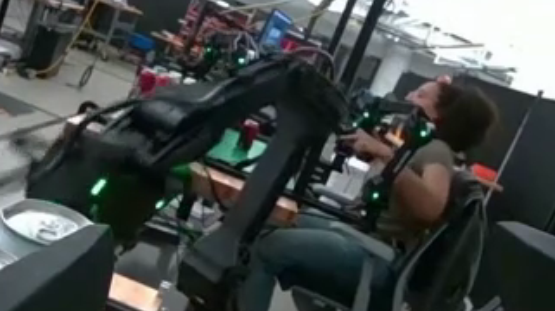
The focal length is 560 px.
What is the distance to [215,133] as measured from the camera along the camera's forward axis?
0.55 meters

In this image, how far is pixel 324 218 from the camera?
2.05 m

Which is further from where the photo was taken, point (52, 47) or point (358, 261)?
point (52, 47)

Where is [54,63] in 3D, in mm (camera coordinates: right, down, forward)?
(-2217, -919, 5463)

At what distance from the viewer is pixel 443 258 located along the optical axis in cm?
205.0

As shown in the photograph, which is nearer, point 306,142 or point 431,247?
point 306,142

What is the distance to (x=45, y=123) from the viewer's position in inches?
166.15

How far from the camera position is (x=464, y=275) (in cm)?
202.6

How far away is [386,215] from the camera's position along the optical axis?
2.03 meters

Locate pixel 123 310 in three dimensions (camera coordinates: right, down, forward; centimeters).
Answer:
(-21.7, 21.8, 78.1)

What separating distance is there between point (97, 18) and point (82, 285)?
600.2 cm

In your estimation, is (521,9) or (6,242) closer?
(6,242)

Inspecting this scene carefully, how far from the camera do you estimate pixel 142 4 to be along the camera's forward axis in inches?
216.63

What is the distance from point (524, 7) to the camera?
490.4cm

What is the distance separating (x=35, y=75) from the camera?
5435 millimetres

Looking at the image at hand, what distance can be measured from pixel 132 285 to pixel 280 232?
1196 mm

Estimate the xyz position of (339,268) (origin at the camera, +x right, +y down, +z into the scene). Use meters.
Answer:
(0.218, 0.401, 1.999)

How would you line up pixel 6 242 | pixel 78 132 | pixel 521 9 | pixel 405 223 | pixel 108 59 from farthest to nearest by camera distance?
pixel 108 59, pixel 521 9, pixel 405 223, pixel 78 132, pixel 6 242

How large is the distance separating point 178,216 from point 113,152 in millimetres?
2258

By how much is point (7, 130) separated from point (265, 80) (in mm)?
3790

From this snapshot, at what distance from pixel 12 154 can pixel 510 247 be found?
3.80 metres

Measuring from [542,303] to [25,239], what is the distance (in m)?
0.26

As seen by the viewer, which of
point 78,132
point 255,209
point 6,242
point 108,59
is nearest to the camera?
point 6,242
